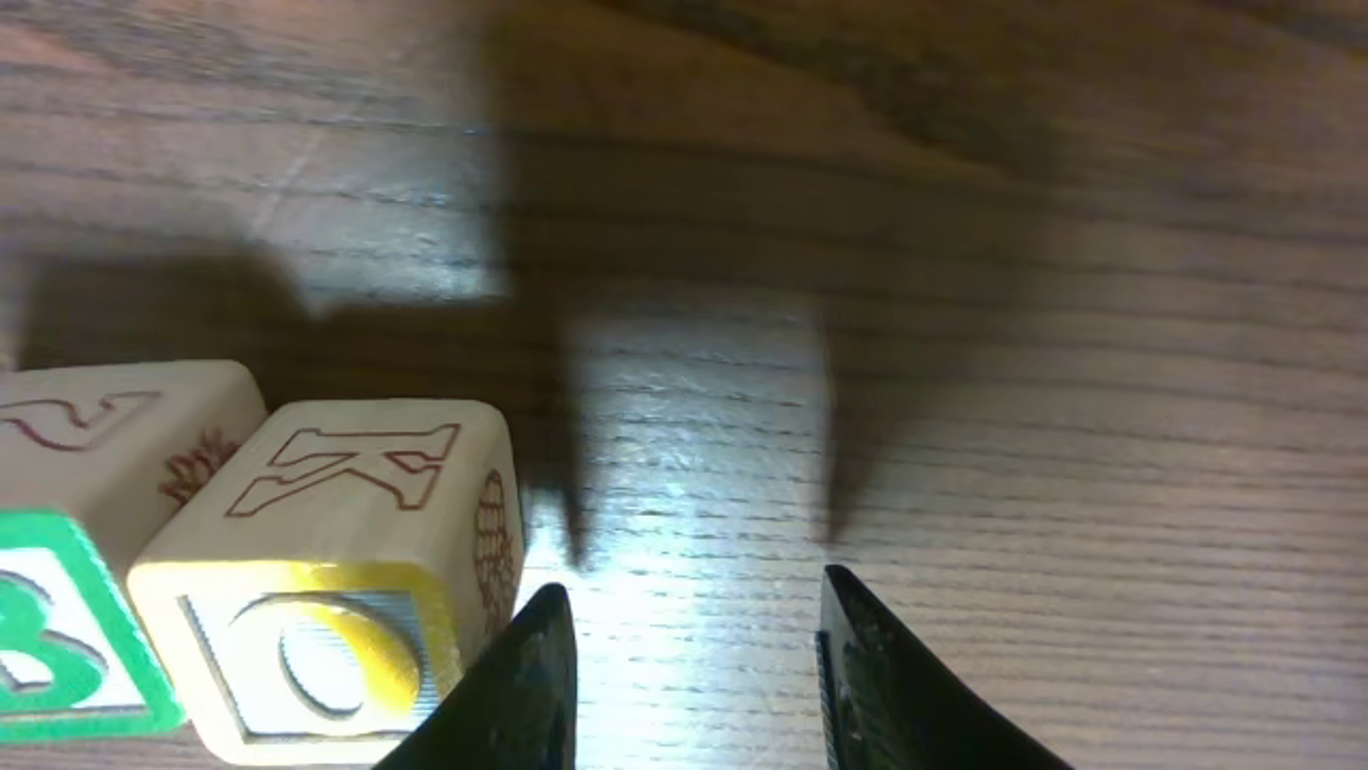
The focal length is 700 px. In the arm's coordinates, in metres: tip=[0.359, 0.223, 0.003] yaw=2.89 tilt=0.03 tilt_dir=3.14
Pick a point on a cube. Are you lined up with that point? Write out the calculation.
Cube: pixel (325, 578)
Spot straight below the gripper: (674, 578)
Error right in the picture ≈ -0.034 m
Error up in the picture ≈ 0.026 m
Picture right, in the arm's axes = (cos(yaw), sin(yaw)) = (cos(2.89), sin(2.89)) = (-0.969, 0.249)
Picture up, in the arm's axes = (-sin(yaw), cos(yaw)) = (-0.249, -0.969)
Move = error right * picture right + error up * picture up = -0.034 * (-0.969, 0.249) + 0.026 * (-0.249, -0.969) = (0.026, -0.034) m
Goal = tip + move = (0.359, 0.223) + (0.026, -0.034) = (0.385, 0.189) m
Distance to move = sqrt(0.026^2 + (-0.034)^2) = 0.043 m
Lined up (within 0.02 m)? 0.043 >= 0.02, so no
